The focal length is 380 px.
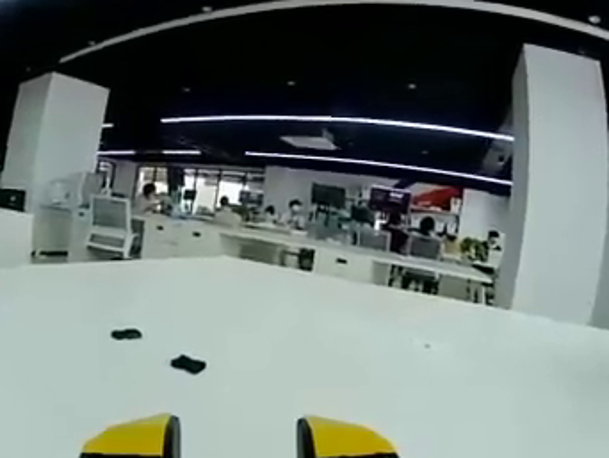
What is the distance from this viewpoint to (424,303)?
0.860 meters

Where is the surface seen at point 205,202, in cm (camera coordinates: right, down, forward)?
(-141.7, -39.7, 526.1)

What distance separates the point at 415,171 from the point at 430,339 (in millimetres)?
4867

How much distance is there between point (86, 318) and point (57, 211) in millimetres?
4613

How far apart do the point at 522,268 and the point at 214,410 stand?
2.573 metres

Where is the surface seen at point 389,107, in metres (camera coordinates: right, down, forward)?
(1.164, -1.615, 4.750)

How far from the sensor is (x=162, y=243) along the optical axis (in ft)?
10.462

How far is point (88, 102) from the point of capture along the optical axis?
14.694ft

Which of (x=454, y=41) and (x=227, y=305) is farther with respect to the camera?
(x=454, y=41)

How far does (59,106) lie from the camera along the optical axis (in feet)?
13.369

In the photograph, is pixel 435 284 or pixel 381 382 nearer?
pixel 381 382

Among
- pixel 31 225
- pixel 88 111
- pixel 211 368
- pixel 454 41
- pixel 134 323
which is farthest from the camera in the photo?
pixel 88 111

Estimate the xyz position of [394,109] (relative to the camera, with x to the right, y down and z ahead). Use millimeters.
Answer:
(1241, -1599, 4767)

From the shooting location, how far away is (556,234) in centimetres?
221.3

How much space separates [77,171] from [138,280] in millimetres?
4689

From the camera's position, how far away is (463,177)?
194.71 inches

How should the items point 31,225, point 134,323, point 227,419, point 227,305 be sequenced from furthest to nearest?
point 31,225
point 227,305
point 134,323
point 227,419

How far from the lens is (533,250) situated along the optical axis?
2.260 m

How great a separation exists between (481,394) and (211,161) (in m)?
5.326

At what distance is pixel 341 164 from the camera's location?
5257 millimetres

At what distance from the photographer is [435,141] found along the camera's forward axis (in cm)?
492.0

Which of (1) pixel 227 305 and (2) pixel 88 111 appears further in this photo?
(2) pixel 88 111

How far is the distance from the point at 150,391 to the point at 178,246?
9.958 feet
